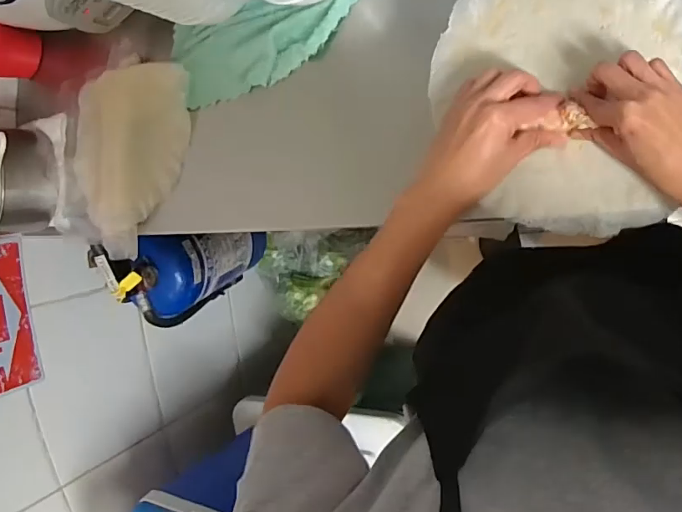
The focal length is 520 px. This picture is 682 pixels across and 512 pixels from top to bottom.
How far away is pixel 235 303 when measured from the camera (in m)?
1.302

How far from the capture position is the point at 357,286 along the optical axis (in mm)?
375

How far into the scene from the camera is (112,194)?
560mm

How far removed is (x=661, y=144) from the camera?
0.979 ft

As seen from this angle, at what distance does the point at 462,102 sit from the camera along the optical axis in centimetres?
37.8

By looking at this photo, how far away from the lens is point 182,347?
3.620 feet

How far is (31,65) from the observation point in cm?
67.5

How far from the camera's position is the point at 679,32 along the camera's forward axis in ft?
1.089

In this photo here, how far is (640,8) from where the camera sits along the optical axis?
13.54 inches
